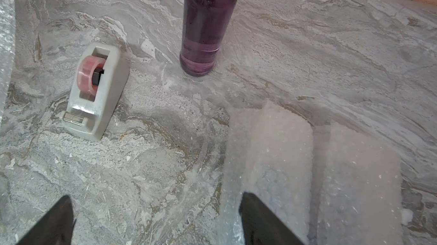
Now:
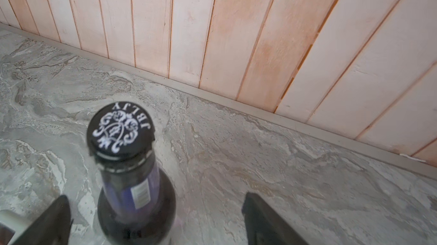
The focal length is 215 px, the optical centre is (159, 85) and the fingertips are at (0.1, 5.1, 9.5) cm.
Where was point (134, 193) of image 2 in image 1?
out of view
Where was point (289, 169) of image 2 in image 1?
[302, 10]
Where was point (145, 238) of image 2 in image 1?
[218, 8]
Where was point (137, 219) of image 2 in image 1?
out of view
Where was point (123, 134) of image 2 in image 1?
out of view
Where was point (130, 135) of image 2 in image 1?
out of view
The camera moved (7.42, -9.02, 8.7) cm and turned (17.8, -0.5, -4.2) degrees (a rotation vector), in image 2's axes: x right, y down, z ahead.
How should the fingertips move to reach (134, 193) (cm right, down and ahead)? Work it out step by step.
Match in image 1: out of view, so can't triangulate
Estimated depth ≈ 9.7 cm
Right of the camera ≈ -1.2 cm
Down from the camera ≈ 4.6 cm
From the fingertips = (right, down, depth) − fingertips = (-1.2, 4.6, 9.7) − (0.1, 5.1, 9.5) = (-1.3, -0.5, 0.2) cm
Between the fingers? yes
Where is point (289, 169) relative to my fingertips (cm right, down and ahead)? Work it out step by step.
Match in image 1: (302, 10)
Lens distortion: small, but non-square pixels can throw off triangulation
Estimated depth ≈ 29.1 cm
Right of the camera ≈ 17.7 cm
Down from the camera ≈ 10.7 cm
From the fingertips = (right, down, depth) − fingertips = (17.7, 10.7, 29.1) − (0.1, 5.1, 9.5) = (17.6, 5.6, 19.6) cm
Between the fingers? no
